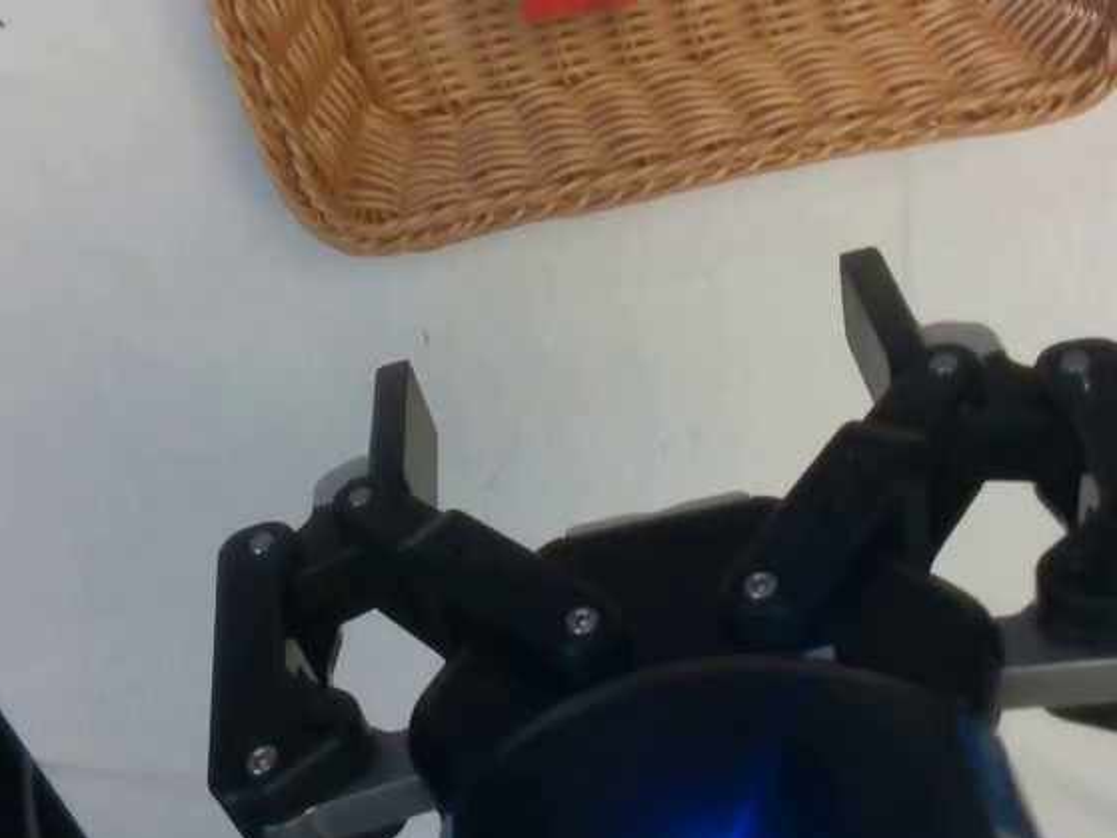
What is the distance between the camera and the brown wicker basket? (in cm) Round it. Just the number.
46
